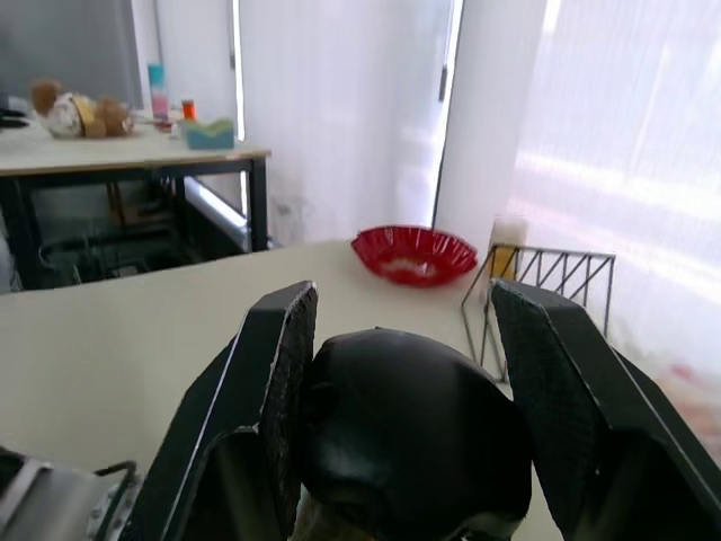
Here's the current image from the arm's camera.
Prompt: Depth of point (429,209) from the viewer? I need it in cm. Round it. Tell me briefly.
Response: In this image, the depth of point (429,209) is roughly 114 centimetres.

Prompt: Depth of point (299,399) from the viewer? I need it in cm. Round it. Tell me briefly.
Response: In this image, the depth of point (299,399) is roughly 8 centimetres.

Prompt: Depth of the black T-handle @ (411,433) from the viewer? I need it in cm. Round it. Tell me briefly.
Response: In this image, the depth of the black T-handle @ (411,433) is roughly 7 centimetres.

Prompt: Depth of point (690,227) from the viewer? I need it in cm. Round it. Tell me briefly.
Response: In this image, the depth of point (690,227) is roughly 66 centimetres.

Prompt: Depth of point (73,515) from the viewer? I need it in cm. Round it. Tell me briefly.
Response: In this image, the depth of point (73,515) is roughly 29 centimetres.

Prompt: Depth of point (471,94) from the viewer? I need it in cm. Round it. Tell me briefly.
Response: In this image, the depth of point (471,94) is roughly 97 centimetres.

